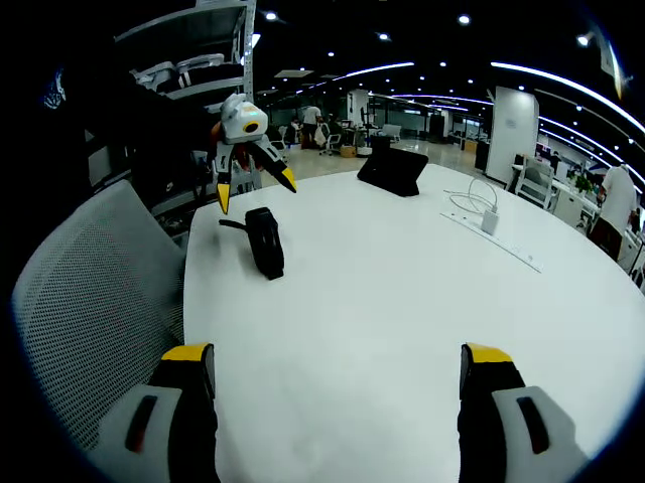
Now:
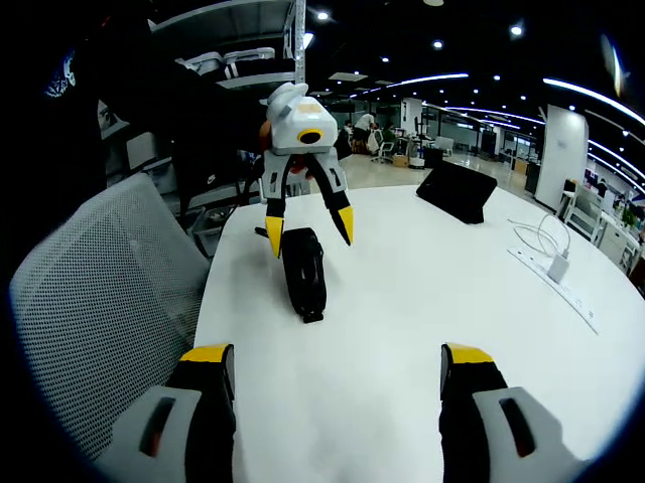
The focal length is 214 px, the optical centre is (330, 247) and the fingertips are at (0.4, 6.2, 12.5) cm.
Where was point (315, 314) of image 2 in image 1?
[276, 273]
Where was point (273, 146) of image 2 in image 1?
[226, 137]
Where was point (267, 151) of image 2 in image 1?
[219, 142]
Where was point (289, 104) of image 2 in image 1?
[236, 107]
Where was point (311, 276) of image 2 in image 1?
[270, 240]
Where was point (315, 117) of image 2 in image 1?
[254, 113]
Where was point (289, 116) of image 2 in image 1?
[237, 115]
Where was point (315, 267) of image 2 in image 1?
[272, 233]
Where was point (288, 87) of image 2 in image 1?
[236, 96]
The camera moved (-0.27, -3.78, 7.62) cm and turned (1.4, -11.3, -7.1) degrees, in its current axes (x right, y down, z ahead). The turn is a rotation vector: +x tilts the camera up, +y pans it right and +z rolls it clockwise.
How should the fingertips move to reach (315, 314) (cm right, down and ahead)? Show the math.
In image 1: (276, 273)
Lens distortion: small
Without the rotation = (276, 273) rotated by (-1.4, 11.3, 7.1) degrees = (316, 273)
Parallax in y = 273 - 314 = -41 px
Pixels from centre = 273 - 247 = 26 px
Depth = (focal length * move down - pixels from centre * move ahead) / parallax = (214 * (-3.78) - 26 * 7.62) / (-41) = (-808.92 - 198.12) / (-41) = -1007.04 / (-41) = 24.6 cm
Right of the camera ≈ -1.8 cm
Down from the camera ≈ 8.0 cm
Offset = (right, down, depth) - fingertips = (-1.8, 8.0, 24.6) - (0.4, 6.2, 12.5) = (-2.2, 1.8, 12.1) cm
Would closing now pinch that exact spot? no
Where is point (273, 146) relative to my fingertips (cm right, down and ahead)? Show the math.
In image 1: (226, 137)
Lens distortion: too large to triangulate
Depth ≈ 21.9 cm
Right of the camera ≈ -6.5 cm
Down from the camera ≈ -11.5 cm
Offset = (right, down, depth) - fingertips = (-6.5, -11.5, 21.9) - (0.4, 6.2, 12.5) = (-6.9, -17.7, 9.4) cm
Would closing now pinch that exact spot? no
